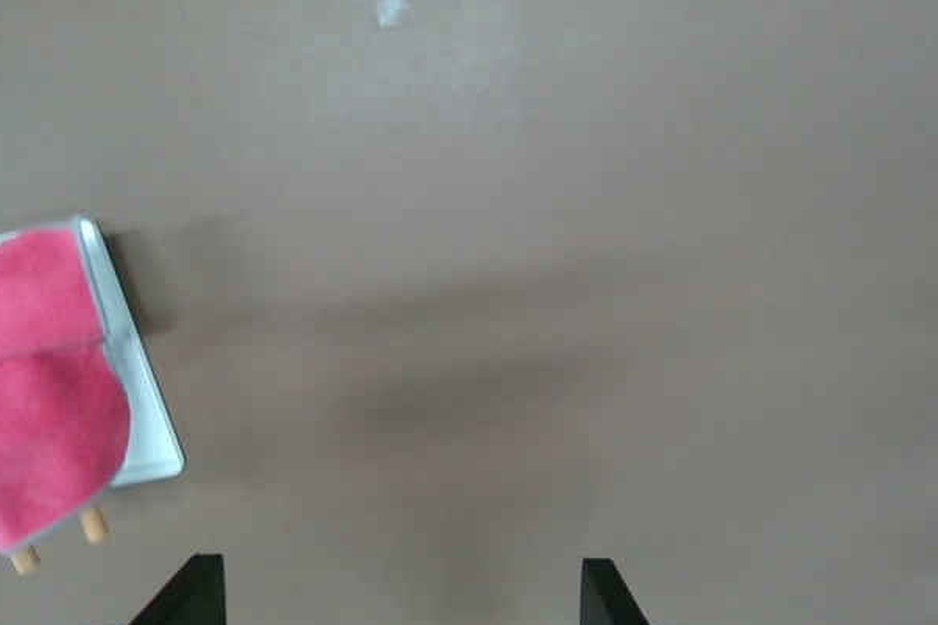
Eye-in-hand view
The cloth located at (36, 418) appears at a camera distance of 43.0 centimeters.
The side offset from the fingertips to the cloth located at (36, 418) works out to 28.3 centimeters left.
